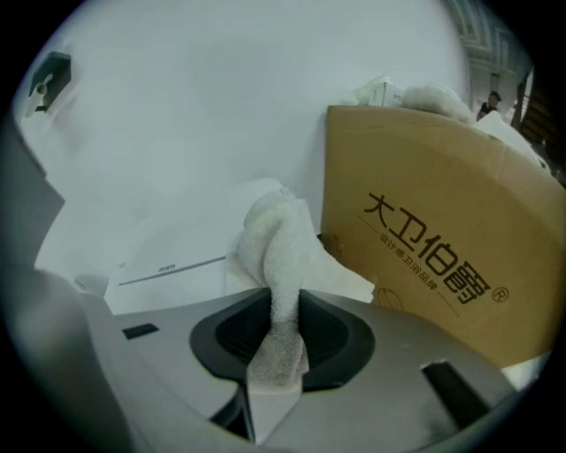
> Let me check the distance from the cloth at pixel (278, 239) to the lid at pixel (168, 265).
Approx. 0.175 meters
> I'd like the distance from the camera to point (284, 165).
Approx. 0.421 meters
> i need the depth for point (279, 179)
Approx. 0.446 meters
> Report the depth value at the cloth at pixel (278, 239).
Approx. 0.110 meters
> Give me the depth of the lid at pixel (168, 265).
Approx. 0.152 meters
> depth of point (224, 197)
Approx. 0.258 meters
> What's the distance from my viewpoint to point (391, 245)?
Approx. 0.285 meters
